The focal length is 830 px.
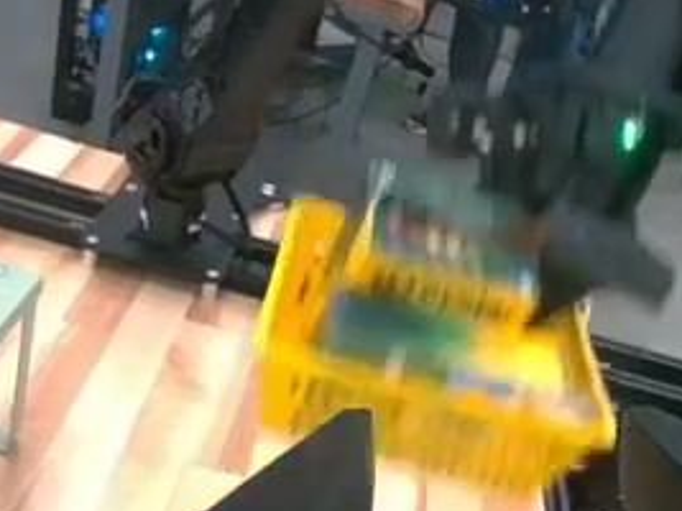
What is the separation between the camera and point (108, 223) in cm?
78.3

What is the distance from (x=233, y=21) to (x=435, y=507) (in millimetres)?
392

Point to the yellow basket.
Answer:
(427, 343)

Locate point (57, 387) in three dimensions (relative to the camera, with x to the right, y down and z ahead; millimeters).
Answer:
(-207, 98, 631)

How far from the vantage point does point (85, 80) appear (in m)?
2.620

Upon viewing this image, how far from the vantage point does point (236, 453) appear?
0.619 metres

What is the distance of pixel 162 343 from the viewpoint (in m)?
0.704

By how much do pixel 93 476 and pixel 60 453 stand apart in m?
0.029

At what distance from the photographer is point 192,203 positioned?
76.3 cm

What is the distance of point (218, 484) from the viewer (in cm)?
58.8

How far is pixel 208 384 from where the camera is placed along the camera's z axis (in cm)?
67.5

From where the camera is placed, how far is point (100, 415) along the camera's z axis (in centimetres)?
61.7

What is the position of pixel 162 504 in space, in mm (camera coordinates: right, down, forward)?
(-118, 167, 561)
